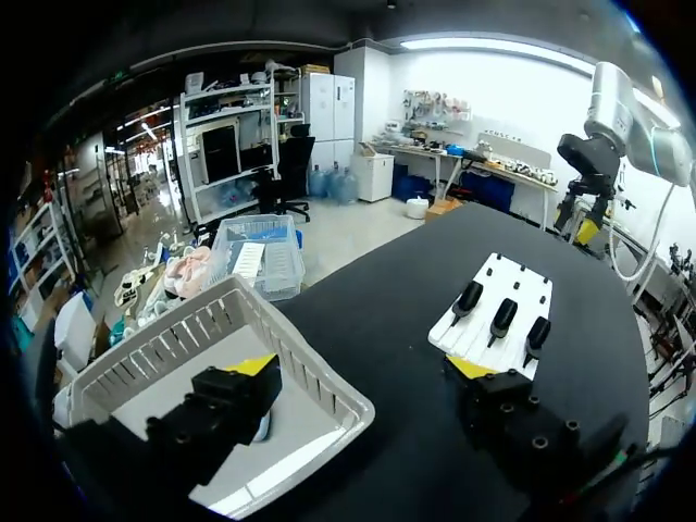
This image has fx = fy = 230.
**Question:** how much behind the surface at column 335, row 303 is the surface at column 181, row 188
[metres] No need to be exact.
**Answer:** 1.9

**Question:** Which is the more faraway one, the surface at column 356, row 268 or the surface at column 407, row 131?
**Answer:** surface at column 407, row 131

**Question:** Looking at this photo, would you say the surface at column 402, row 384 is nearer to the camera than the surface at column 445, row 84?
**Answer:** Yes

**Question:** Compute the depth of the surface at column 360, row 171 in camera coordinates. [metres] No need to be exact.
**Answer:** 2.7

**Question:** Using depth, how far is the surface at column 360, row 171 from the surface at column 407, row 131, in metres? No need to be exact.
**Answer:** 1.3

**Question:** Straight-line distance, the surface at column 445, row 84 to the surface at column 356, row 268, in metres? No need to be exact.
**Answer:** 3.5

